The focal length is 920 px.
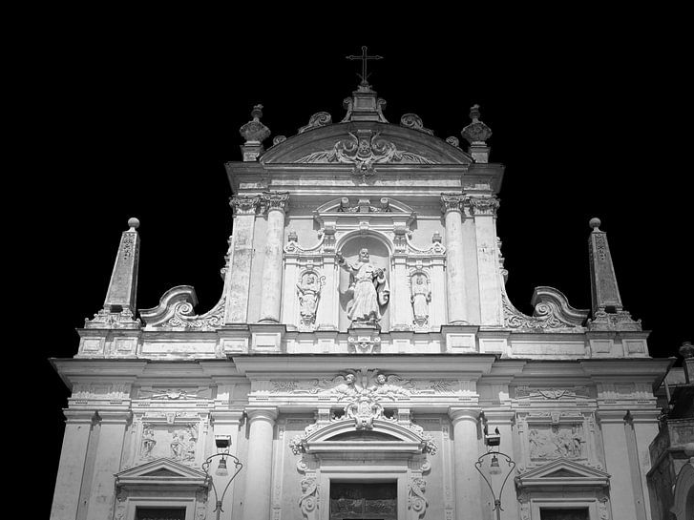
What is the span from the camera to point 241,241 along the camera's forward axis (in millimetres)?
19479

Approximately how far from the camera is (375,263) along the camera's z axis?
65.0ft

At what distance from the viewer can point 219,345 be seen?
59.8 ft

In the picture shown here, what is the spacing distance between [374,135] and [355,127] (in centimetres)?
46

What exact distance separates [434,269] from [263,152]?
4.83 metres

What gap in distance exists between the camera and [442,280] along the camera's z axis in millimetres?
19093

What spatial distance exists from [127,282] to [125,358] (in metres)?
1.82

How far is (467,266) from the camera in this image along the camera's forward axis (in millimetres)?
19209

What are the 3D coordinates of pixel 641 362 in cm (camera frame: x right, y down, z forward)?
(561, 194, 1747)

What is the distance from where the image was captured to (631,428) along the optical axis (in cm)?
1716

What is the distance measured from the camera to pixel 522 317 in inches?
733

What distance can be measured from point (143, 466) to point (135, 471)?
0.59 feet

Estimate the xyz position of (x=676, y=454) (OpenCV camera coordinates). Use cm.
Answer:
(535, 316, 1490)

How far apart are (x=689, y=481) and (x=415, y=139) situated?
9662mm

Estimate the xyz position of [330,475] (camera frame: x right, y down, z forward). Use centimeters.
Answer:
(-30, 393, 1682)

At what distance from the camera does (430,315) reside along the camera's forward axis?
738 inches

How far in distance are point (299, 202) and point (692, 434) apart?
949 cm

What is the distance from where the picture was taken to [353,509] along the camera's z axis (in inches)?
657
